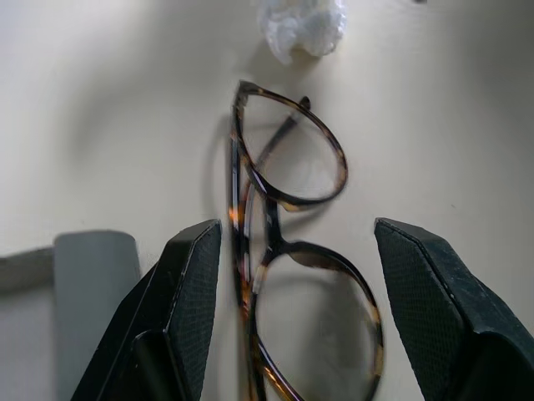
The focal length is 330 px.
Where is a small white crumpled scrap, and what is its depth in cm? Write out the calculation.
Pixel: (300, 24)
Opposite edges: (261, 32), (343, 32)
Span in pixels = 343 - 261 = 82 px
Real span ≈ 4.1 cm
Distance = focal length × real span / span in pixels = 330 × 4.1 / 82 = 16.5 cm
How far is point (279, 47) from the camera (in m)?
0.150
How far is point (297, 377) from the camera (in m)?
0.104
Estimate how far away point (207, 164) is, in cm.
14.0
